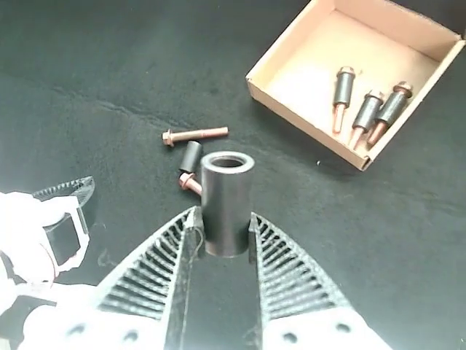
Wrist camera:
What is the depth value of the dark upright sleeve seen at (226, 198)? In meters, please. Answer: 0.119
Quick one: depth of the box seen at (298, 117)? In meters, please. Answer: 0.342
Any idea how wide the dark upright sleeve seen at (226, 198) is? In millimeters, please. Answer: 19
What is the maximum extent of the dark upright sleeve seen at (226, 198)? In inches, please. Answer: 1.6
